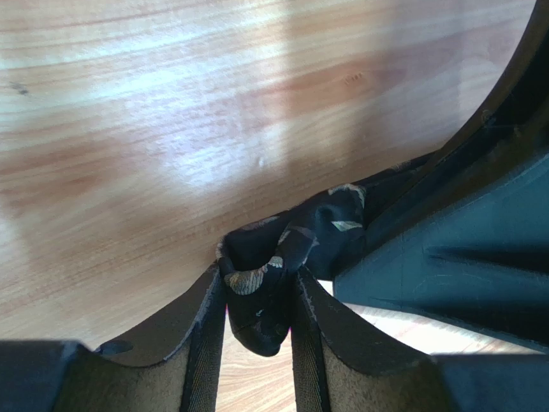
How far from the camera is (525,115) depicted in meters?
0.129

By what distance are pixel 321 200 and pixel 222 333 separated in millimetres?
60

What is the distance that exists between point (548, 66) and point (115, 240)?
140 millimetres

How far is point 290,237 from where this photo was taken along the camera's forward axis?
135mm

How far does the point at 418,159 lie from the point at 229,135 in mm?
88

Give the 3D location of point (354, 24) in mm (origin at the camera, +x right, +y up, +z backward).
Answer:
(28, 64, -149)

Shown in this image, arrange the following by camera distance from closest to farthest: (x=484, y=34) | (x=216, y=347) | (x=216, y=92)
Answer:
1. (x=216, y=347)
2. (x=216, y=92)
3. (x=484, y=34)

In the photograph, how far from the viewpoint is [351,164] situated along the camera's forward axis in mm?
169

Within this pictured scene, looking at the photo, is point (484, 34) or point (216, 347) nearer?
point (216, 347)

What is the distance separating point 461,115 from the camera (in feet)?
0.638

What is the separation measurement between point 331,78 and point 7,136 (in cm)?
10.5

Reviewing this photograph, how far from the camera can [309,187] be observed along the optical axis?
6.36 inches

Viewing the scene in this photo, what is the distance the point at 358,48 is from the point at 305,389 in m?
0.119

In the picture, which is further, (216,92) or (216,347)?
(216,92)

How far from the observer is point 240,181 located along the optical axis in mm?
145

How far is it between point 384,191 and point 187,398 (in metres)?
0.115

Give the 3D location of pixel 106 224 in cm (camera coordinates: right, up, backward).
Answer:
(-5.2, -0.6, -12.6)

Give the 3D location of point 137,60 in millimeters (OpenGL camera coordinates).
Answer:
(-39, 41, -116)

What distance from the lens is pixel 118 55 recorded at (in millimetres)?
113

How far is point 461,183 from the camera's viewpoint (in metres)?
0.122

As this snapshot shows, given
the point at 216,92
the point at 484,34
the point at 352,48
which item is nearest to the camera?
the point at 216,92

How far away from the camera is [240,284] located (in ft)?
0.401
